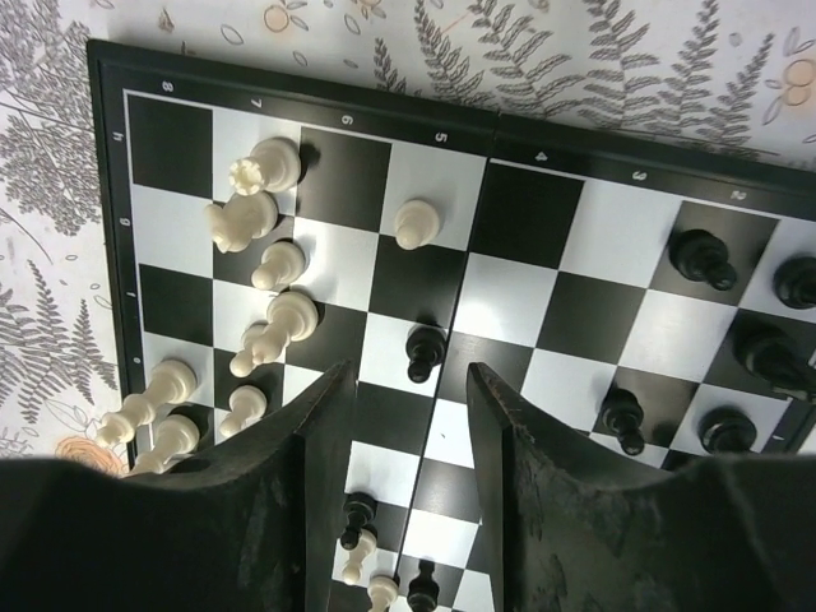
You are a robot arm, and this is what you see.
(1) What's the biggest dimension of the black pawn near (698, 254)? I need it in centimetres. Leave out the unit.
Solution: 2.2
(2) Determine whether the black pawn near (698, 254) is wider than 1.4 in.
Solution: No.
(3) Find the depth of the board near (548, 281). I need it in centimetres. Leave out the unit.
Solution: 17.7
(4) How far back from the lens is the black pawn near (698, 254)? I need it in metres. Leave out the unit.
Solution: 0.159
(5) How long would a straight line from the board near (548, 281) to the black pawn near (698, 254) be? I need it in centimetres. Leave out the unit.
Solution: 4.8
